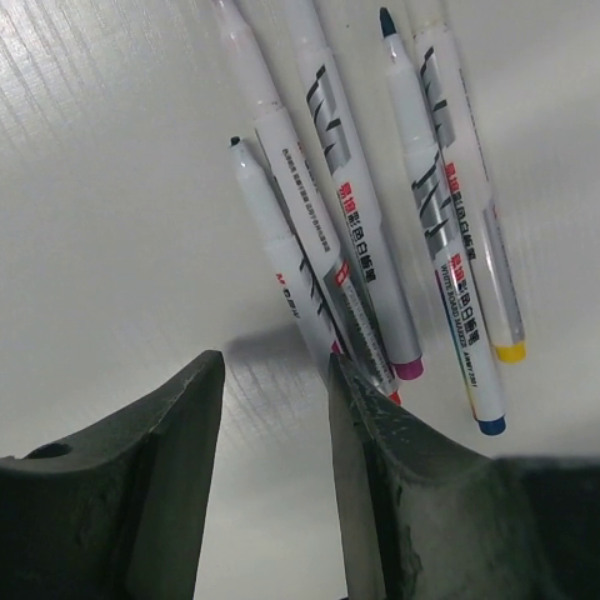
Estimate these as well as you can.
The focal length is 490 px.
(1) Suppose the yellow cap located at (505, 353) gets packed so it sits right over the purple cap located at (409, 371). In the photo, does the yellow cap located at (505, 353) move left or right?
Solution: left
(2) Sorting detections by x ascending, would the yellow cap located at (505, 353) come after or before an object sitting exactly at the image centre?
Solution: after
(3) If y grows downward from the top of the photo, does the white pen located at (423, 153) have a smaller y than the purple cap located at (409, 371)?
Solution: yes
